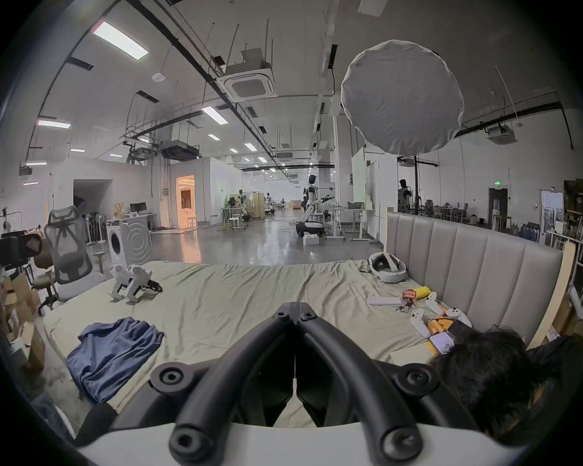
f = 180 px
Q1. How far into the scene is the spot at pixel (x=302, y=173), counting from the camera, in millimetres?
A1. approximately 7330 millimetres

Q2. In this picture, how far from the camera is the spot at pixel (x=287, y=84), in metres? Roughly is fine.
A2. approximately 4.80 metres

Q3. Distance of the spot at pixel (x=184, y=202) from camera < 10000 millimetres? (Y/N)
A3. Y

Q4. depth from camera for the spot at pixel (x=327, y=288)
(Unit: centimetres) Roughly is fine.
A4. approximately 84 centimetres

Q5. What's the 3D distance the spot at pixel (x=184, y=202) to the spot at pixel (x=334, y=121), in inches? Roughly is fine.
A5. approximately 277 inches

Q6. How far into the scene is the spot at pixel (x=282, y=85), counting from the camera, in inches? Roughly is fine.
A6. approximately 192 inches

